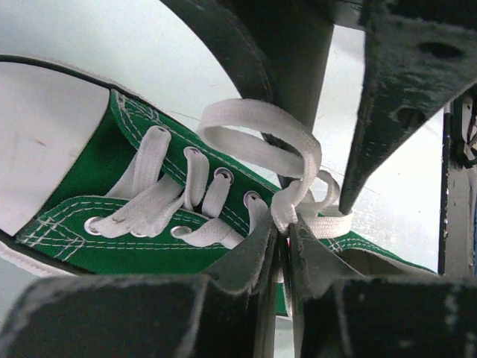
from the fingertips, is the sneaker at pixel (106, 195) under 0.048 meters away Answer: No
